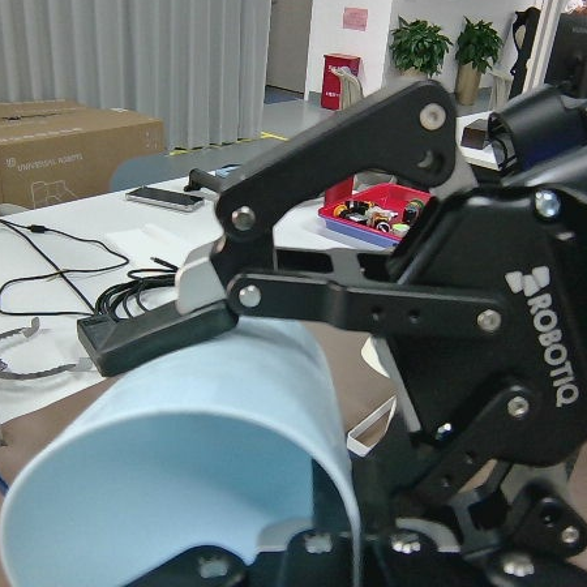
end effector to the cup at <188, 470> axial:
15 mm.
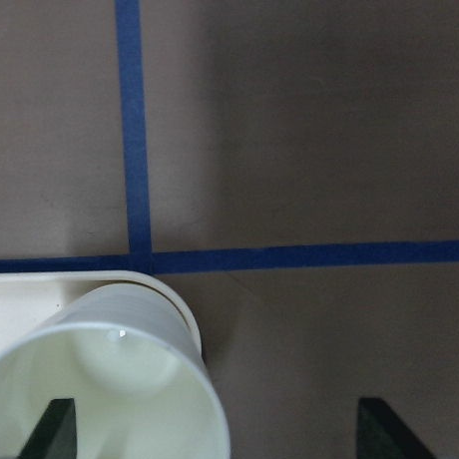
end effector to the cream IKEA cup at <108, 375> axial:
51 mm.
